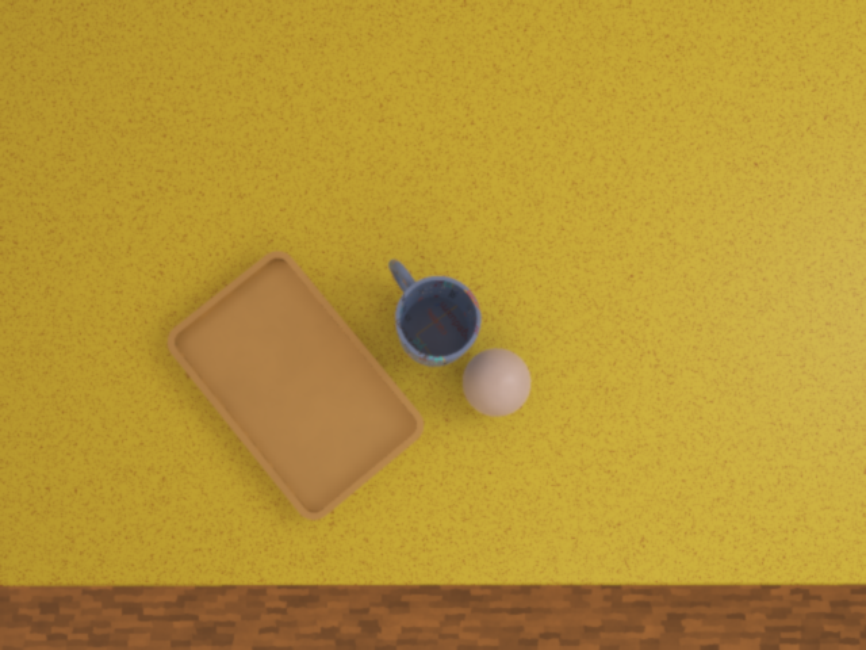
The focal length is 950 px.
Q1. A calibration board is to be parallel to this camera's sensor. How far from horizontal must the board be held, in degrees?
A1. Around 7°.

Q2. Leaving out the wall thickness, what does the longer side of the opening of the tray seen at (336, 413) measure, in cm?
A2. Around 22.4 centimeters.

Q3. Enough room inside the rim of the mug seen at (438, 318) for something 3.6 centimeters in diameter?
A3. Yes.

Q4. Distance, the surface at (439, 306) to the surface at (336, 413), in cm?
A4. Around 14.9 centimeters.

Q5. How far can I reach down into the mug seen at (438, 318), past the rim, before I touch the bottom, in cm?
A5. Around 9.4 centimeters.

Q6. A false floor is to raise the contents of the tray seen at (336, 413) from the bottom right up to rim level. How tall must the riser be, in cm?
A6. Around 1.8 centimeters.

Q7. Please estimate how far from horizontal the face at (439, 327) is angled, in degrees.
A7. Around 0°.

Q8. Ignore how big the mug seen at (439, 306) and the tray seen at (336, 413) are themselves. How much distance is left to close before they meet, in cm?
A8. Around 2.8 centimeters.

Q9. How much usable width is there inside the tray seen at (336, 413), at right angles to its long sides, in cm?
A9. Around 13.7 centimeters.

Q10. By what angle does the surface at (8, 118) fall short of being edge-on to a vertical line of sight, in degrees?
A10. Around 90°.

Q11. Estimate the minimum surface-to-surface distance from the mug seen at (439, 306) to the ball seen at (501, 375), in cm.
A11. Around 1.0 centimeters.

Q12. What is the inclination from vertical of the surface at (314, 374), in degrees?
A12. Around 90°.

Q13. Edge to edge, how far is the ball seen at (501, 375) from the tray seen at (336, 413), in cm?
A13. Around 4.7 centimeters.

